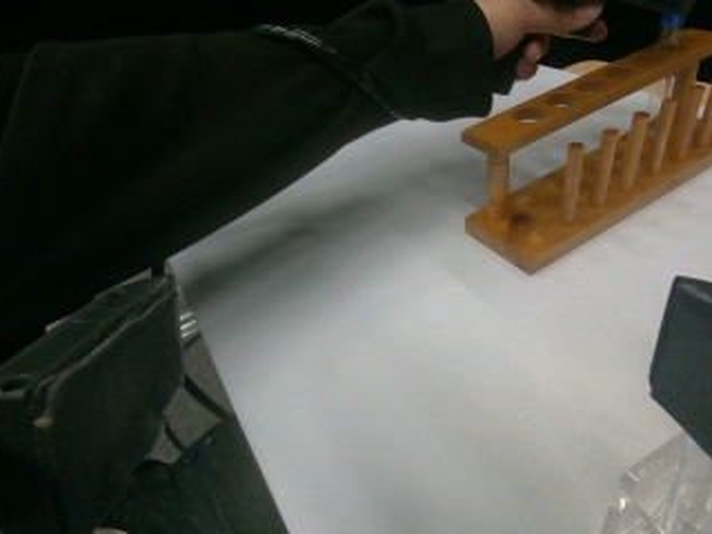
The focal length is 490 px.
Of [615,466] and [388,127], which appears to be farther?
[388,127]

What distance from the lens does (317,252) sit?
0.388m

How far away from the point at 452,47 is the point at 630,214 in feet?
0.582

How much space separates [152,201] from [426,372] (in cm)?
18.3

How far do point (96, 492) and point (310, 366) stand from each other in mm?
235

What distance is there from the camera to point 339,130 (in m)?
0.315

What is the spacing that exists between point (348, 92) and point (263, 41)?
5.9cm

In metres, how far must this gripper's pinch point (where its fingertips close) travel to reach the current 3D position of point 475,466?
0.154

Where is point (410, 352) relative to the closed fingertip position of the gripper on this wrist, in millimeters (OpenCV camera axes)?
(22, 45, 178)

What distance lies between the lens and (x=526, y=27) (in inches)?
13.02

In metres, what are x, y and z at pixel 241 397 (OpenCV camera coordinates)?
(-0.068, 0.077, 0.288)

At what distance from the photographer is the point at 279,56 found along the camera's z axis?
0.956 feet

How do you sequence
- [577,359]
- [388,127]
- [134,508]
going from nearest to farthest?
[577,359], [134,508], [388,127]

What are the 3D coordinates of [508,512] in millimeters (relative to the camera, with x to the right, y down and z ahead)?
(67, 108, 211)

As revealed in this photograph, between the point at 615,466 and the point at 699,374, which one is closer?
the point at 699,374

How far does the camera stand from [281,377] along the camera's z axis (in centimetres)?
29.5

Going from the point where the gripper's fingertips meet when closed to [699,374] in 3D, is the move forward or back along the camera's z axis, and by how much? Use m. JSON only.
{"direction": "back", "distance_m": 0.037}

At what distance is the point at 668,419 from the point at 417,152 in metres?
0.333

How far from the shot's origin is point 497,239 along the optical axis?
1.103 feet

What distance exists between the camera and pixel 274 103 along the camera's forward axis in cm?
29.1

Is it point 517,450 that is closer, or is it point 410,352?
point 517,450

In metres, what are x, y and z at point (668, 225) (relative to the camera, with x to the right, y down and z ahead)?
(0.221, -0.029, 0.335)

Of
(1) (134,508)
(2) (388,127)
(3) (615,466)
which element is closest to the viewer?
(3) (615,466)

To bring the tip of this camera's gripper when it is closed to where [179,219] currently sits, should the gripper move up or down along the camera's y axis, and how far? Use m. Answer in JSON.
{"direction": "up", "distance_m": 0.035}

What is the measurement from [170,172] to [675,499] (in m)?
0.269

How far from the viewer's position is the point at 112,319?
0.071m

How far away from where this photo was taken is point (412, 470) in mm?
234
